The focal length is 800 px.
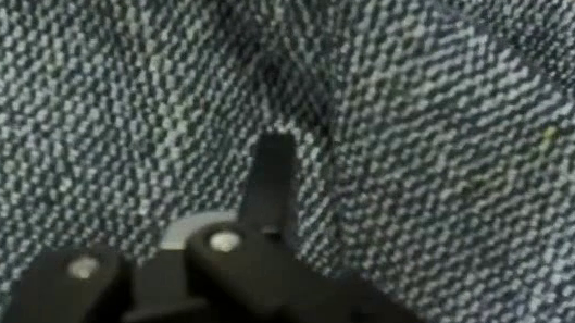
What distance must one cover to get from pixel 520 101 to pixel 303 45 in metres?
0.057

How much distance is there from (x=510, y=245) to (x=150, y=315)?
0.116 meters

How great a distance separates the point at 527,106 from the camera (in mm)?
197

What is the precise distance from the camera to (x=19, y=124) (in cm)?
20.8

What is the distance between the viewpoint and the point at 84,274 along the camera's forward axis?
0.110m

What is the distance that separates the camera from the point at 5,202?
0.682 ft

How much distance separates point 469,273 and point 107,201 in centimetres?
9.4

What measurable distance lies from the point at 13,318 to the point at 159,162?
0.352ft

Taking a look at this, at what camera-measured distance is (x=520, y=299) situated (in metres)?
0.206

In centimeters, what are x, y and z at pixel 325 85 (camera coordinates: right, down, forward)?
(1.0, -2.0, 20.4)

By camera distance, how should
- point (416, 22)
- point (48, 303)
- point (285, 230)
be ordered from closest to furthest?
point (48, 303)
point (285, 230)
point (416, 22)

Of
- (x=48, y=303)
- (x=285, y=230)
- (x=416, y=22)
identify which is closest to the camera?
(x=48, y=303)

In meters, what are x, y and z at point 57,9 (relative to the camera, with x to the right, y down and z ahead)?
(-0.058, -0.039, 0.207)

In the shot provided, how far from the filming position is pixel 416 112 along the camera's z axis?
0.652ft

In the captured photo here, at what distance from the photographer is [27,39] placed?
20.7 centimetres

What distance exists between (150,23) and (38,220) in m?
0.056

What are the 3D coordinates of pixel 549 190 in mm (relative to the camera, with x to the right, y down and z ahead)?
(67, 8, 199)

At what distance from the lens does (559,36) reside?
0.219 metres

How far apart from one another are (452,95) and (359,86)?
0.024 meters

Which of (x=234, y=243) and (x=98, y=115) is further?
(x=98, y=115)

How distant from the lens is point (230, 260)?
4.50 inches

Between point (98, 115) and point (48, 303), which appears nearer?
point (48, 303)

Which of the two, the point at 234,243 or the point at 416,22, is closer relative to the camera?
the point at 234,243
